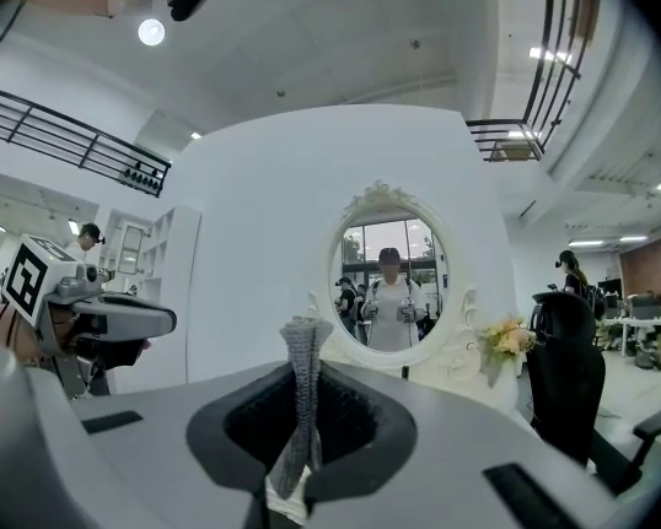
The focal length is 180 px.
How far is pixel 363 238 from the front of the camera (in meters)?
0.75

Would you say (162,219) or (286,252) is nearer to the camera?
(286,252)

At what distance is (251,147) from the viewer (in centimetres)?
124.2

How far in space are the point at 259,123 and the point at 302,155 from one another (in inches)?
31.87

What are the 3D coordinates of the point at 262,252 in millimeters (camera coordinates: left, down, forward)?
(358, -66, 931)

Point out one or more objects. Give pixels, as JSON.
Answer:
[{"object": "vanity mirror", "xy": [391, 285]}]

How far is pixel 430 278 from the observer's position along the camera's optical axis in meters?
0.62

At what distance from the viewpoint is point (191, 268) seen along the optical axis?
1.21 metres

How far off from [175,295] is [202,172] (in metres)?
1.29

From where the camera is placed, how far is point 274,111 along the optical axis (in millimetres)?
3381

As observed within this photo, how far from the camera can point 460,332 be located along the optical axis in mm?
515

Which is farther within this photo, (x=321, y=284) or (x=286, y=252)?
(x=286, y=252)

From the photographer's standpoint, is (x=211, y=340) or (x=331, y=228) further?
(x=211, y=340)

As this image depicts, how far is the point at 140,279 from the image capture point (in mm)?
1333

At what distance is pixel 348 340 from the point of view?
657mm

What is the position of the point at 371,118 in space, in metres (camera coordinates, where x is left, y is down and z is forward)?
(-0.236, -0.785, 0.848)

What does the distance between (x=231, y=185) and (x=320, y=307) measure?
1.15 meters

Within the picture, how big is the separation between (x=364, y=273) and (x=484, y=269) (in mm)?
430
